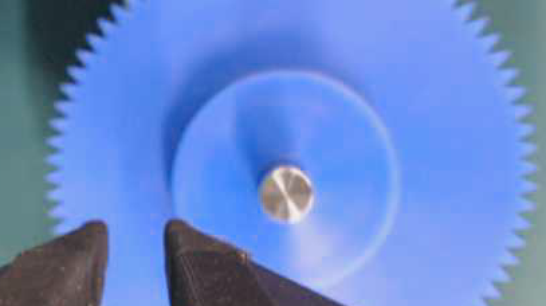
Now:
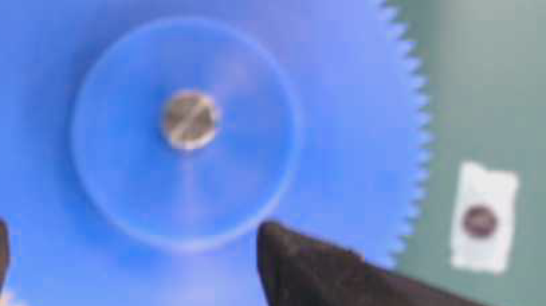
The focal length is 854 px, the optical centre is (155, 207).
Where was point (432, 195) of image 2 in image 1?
[544, 171]
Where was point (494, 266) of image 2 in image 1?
out of view
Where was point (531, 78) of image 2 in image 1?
out of view
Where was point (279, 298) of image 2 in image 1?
on the gripper
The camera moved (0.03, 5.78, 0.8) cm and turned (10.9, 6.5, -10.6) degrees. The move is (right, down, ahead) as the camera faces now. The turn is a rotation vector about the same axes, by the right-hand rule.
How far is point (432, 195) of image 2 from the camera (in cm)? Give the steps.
In image 1: (544, 171)
Lens distortion: small
Corrected for the turn = (544, 171) rotated by (-10.9, -6.5, 10.6) degrees = (423, 394)
Shift in y = 394 − 195 = 199 px
Pixels from centre = 394 − 207 = 187 px
Depth = (focal length × move down − pixels from centre × move ahead) ÷ shift = (854 × 5.78 − 187 × 0.8) ÷ 199 = (4936.12 − 149.6) ÷ 199 = 4786.52 ÷ 199 = 24.1 cm
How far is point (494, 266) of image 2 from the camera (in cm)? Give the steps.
In image 1: out of view, so can't triangulate
Estimated depth ≈ 24.7 cm
